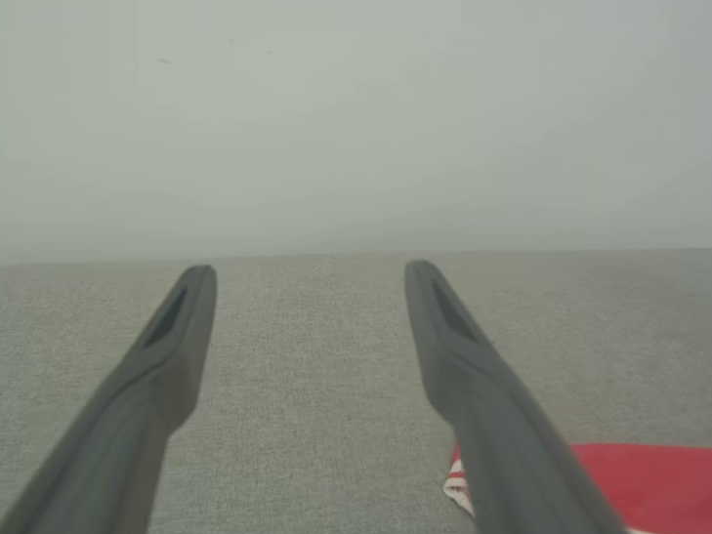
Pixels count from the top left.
The image puts the spot at pixel (200, 64) at a depth of 52.7 cm.
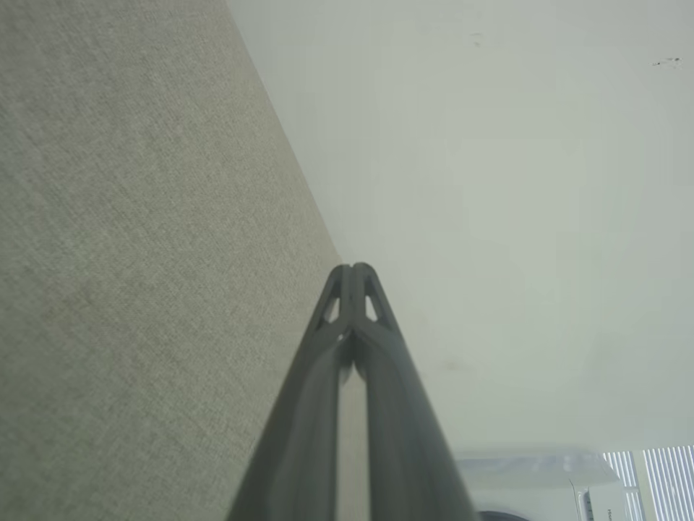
The image puts the spot at pixel (112, 34) at a depth of 18.6 cm.
